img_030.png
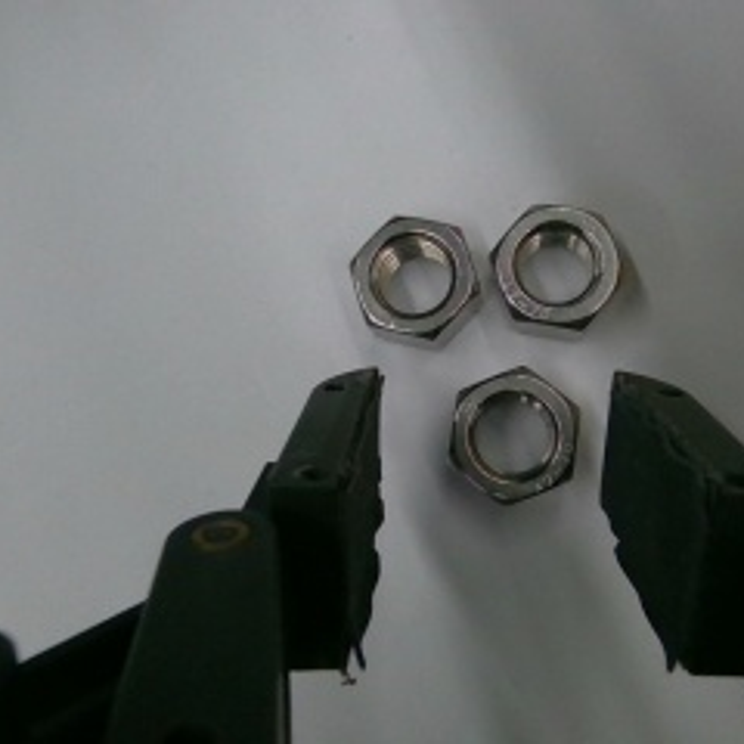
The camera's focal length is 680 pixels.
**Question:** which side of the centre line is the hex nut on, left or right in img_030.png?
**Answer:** right

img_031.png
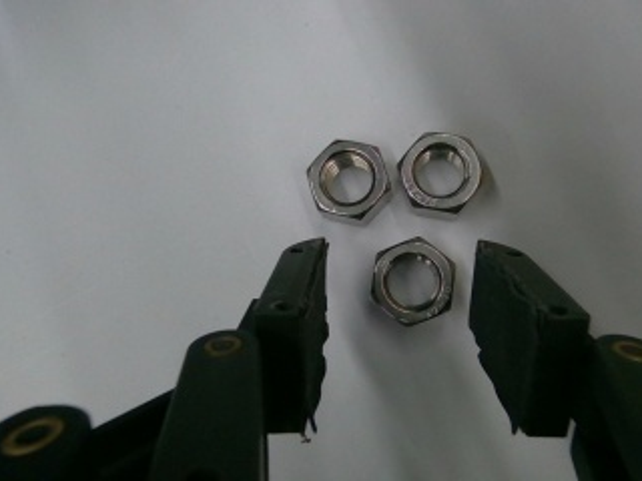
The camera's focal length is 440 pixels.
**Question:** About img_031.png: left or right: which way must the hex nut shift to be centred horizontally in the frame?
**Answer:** left

